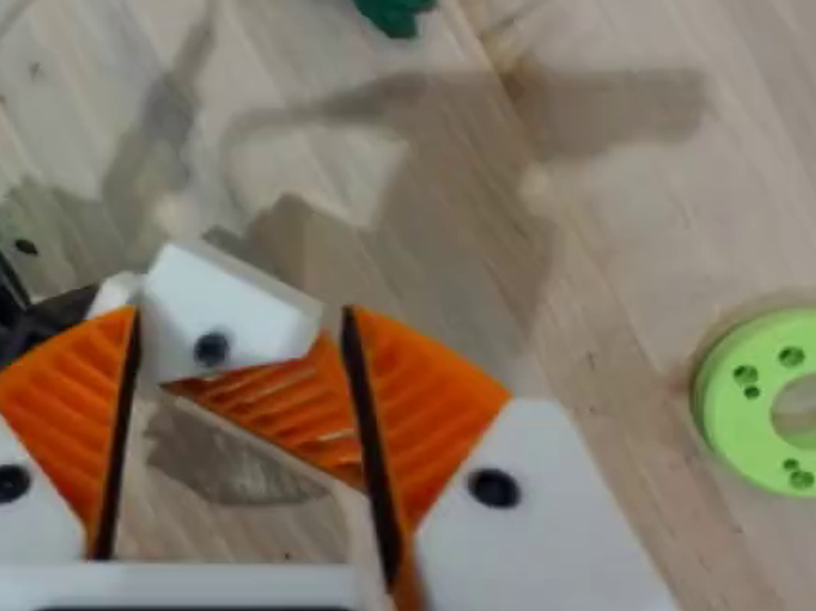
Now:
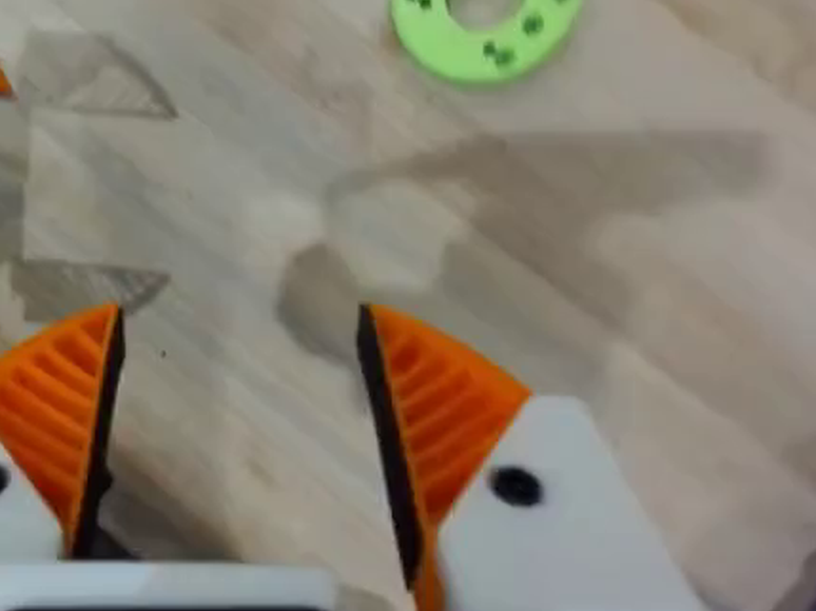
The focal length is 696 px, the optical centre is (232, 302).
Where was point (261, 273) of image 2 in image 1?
hidden
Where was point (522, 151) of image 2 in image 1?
[752, 543]
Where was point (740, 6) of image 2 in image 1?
out of view
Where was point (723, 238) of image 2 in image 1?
out of view
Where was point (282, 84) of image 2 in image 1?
[544, 373]
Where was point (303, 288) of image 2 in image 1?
hidden
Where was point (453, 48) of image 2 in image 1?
[755, 447]
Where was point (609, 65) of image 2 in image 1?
out of view
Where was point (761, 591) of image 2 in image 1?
out of view
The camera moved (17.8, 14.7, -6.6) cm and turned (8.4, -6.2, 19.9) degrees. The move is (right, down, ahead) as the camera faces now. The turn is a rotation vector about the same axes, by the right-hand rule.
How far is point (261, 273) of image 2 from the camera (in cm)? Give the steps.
In image 1: hidden, so can't triangulate
Depth by eye ≈ 41.7 cm
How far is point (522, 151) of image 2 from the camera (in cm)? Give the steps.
In image 1: (752, 543)
Lens distortion: small
Corrected for the turn = (752, 543) rotated by (-8.4, 6.2, -19.9) degrees = (989, 452)
Disparity in x = 989 - 522 = 467 px
Pixels from centre = 989 - 232 = 757 px
Depth = (focal length × move right - pixels from centre × move ahead) / disparity = (696 × 17.8 - 757 × (-6.6)) / 467 = (12388.8 - (-4996.2)) / 467 = 17385 / 467 = 37.2 cm
